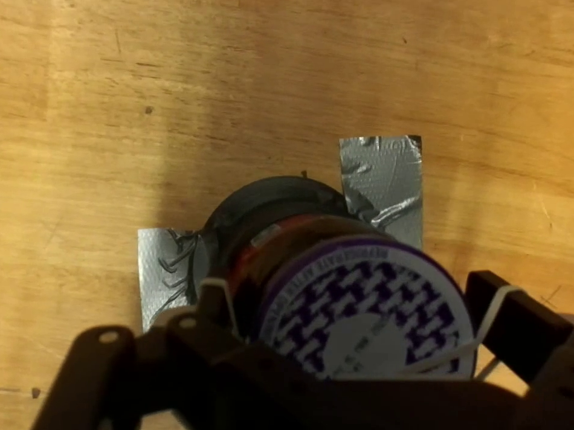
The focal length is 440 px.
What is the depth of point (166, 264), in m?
0.250
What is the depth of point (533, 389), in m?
0.084
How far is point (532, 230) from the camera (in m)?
0.273
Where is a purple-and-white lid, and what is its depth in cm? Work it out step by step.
Pixel: (362, 310)
Edges: (260, 307), (465, 307)
Span in the image = 465 − 260 = 205 px
Actual span ≈ 6.2 cm
Depth = focal length × actual span ÷ span in the image = 440 × 6.2 ÷ 205 = 13.3 cm
